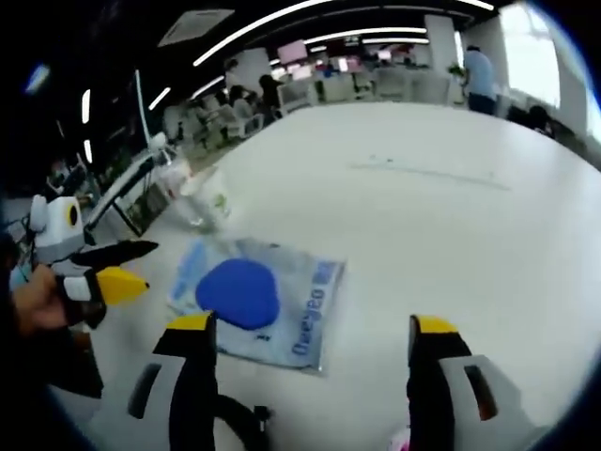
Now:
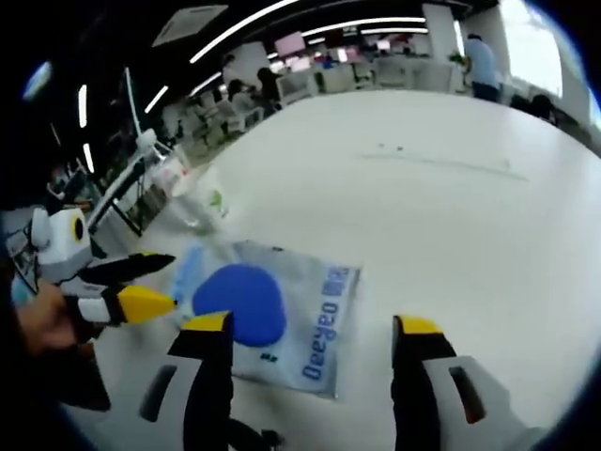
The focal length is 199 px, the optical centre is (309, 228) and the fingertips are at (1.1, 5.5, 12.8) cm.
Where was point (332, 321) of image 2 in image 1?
[319, 305]
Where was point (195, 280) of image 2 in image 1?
[199, 272]
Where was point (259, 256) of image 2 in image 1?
[258, 252]
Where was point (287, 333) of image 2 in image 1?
[280, 317]
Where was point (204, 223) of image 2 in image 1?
[207, 222]
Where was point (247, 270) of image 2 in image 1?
[246, 263]
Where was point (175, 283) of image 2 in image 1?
[179, 275]
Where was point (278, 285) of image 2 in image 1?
[274, 276]
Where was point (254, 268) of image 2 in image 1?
[253, 262]
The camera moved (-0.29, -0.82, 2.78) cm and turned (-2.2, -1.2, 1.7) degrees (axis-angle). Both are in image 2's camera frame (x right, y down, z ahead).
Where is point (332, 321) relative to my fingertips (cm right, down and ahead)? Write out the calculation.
Same point in image 1: (319, 305)
Lens distortion: too large to triangulate
Depth ≈ 12.4 cm
Right of the camera ≈ 1.5 cm
Down from the camera ≈ 6.3 cm
From the fingertips = (right, down, depth) - fingertips = (1.5, 6.3, 12.4) - (1.1, 5.5, 12.8) = (0.4, 0.8, -0.4) cm
Between the fingers? yes
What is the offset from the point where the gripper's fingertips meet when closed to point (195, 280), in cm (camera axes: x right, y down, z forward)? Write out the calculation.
Same point in image 1: (199, 272)
Lens distortion: large, but it has little effect on this depth
Without the rotation = (199, 272) rotated by (2.2, 1.2, -1.7) degrees = (206, 267)
Parallax in y = 267 - 280 = -13 px
Pixels from centre = 267 - 228 = 39 px
Depth = (focal length * move down - pixels from centre * move ahead) / parallax = (199 * (-0.82) - 39 * 2.78) / (-13) = (-163.18 - 108.42) / (-13) = -271.6 / (-13) = 20.9 cm
Right of the camera ≈ -14.0 cm
Down from the camera ≈ 6.3 cm
From the fingertips = (right, down, depth) - fingertips = (-14.0, 6.3, 20.9) - (1.1, 5.5, 12.8) = (-15.1, 0.8, 8.1) cm
Between the fingers? no
